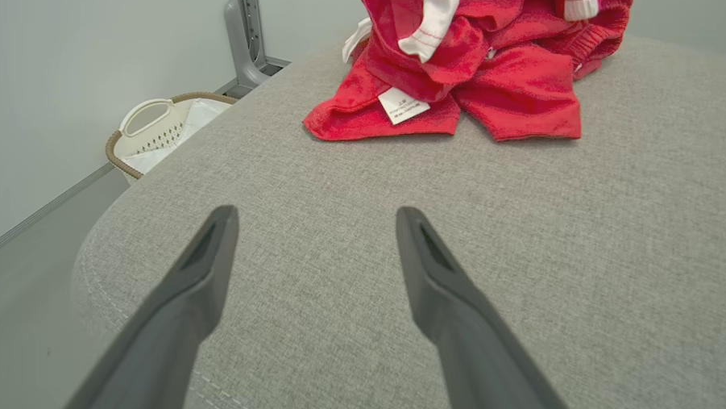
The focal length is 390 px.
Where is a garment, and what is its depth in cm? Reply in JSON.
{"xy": [483, 40], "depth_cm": 24.7}
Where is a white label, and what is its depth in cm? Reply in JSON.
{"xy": [403, 104], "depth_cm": 25.7}
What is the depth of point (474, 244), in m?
0.20
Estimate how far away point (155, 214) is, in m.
0.24
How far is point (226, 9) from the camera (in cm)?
78.3
